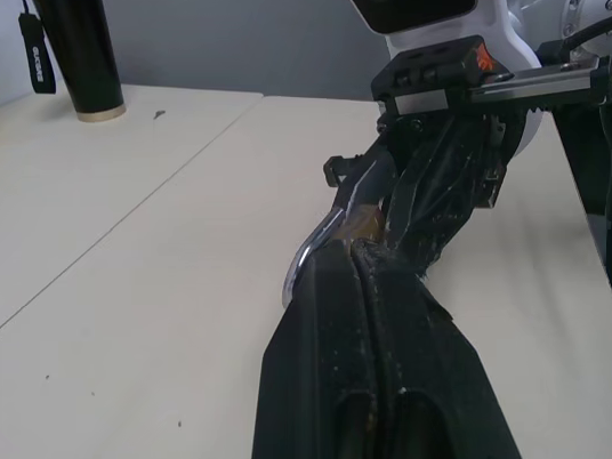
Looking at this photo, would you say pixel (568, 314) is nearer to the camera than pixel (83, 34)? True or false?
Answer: True.
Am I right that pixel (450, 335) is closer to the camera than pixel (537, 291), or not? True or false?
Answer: True.
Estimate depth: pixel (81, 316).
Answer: About 29.9cm.
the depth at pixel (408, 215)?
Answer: About 13.2cm.
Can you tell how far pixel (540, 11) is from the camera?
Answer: About 22.1cm.
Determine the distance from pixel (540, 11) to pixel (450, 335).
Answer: About 22.4cm.
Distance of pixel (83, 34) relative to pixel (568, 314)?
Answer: About 58.7cm.
